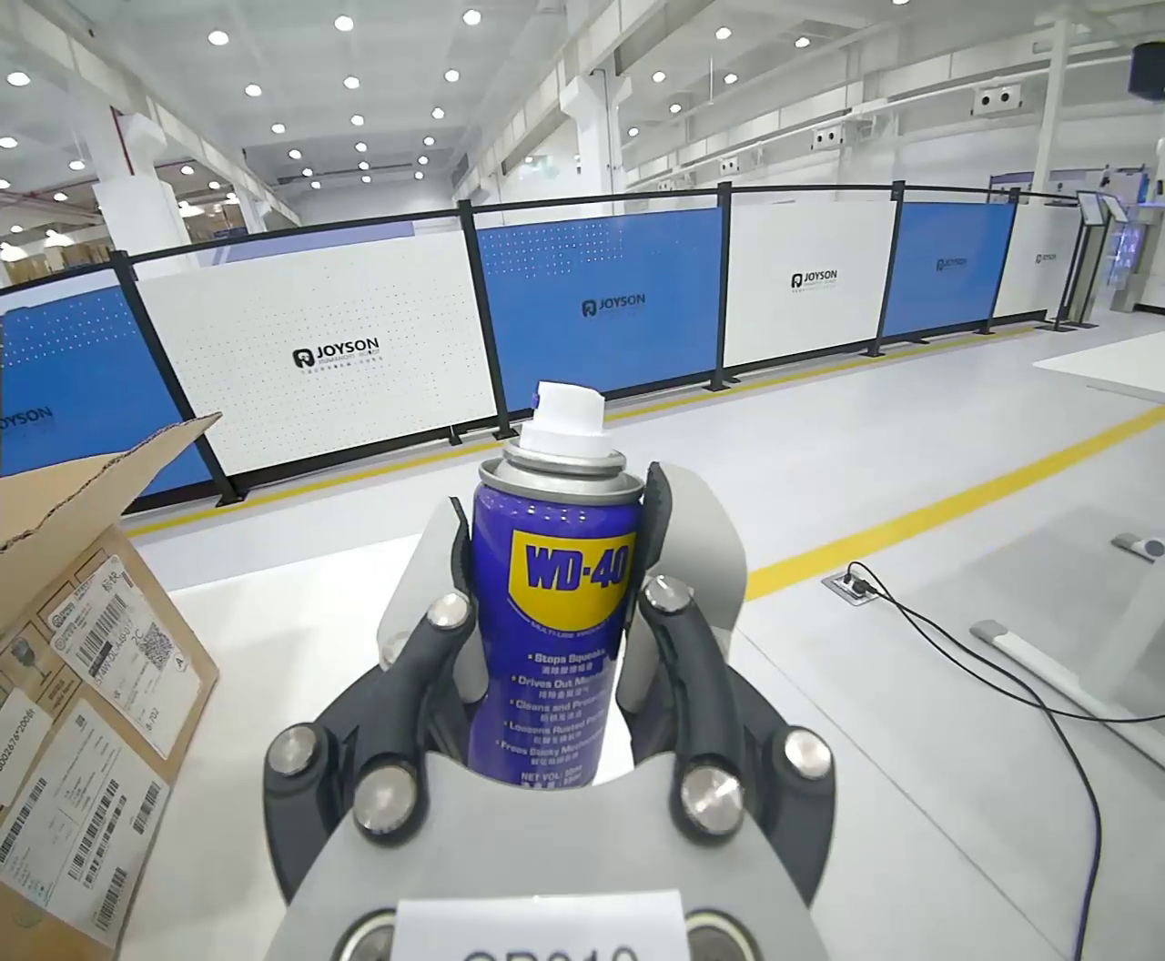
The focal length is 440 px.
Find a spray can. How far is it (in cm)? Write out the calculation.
Location: (556, 505)
Opposite edges: (474, 574), (626, 597)
Apparent span = sqrt((626 - 474)^2 + (597 - 574)^2) = 154 px
Actual span ≈ 3.6 cm
Distance from the camera = focal length * actual span / apparent span = 440 * 3.6 / 154 = 10.3 cm
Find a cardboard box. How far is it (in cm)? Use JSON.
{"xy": [106, 682], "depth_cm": 26.0}
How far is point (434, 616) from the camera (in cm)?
8.5
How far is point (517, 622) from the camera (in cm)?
9.9
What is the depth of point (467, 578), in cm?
10.3
